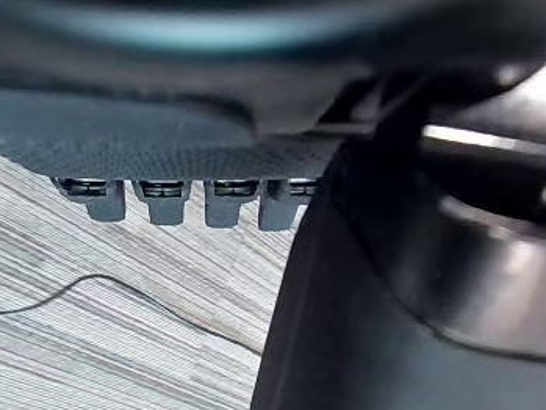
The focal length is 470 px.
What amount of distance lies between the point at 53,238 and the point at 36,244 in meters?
0.026

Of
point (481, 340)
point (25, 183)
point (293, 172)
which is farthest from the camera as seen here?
point (25, 183)

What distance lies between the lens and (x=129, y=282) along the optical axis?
71.1 cm

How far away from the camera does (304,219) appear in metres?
0.068

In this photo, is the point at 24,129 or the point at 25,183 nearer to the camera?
the point at 24,129

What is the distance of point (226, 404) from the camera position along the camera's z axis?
820 mm

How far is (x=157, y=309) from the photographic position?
0.742 metres

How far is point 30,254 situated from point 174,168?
0.620 m

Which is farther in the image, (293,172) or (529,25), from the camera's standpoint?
(293,172)

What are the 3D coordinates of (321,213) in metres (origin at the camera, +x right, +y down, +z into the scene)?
(0.006, 0.001, 0.062)

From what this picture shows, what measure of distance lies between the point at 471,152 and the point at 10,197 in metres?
0.663

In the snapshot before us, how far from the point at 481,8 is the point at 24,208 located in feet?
2.193

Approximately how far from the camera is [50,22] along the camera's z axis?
5.0 centimetres

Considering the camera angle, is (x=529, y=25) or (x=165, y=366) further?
(x=165, y=366)

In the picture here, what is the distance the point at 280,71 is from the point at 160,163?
0.035 meters

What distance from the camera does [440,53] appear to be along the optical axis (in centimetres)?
5.2

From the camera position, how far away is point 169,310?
756 millimetres

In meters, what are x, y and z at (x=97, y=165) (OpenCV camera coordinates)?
(-0.032, -0.007, 0.083)

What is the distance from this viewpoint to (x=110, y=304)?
687 mm

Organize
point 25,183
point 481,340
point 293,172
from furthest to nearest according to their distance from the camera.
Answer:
1. point 25,183
2. point 293,172
3. point 481,340

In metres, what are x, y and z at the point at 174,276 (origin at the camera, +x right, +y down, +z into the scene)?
(-0.168, 0.120, 0.768)

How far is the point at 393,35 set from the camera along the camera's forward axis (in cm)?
5.1
